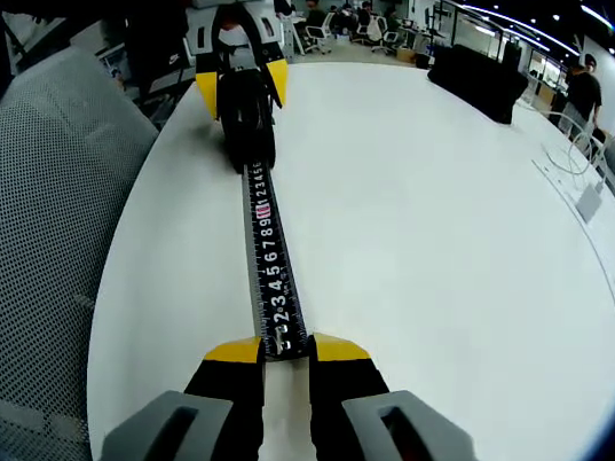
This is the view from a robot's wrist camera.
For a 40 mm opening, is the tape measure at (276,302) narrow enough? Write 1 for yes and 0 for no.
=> 1
